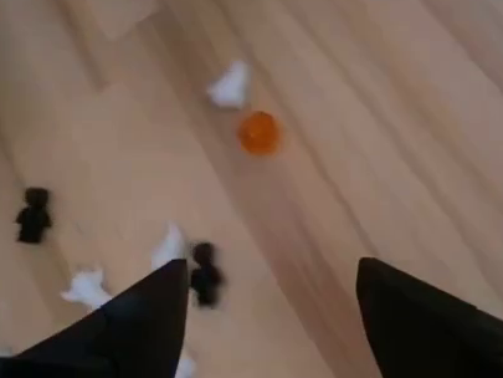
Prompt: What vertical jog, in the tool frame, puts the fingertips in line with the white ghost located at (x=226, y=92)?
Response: 3.5 centimetres up.

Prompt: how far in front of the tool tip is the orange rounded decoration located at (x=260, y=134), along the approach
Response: 12.7 centimetres.

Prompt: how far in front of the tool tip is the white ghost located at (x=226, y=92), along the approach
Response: 14.0 centimetres.

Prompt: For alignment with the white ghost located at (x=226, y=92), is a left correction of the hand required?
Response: Yes.

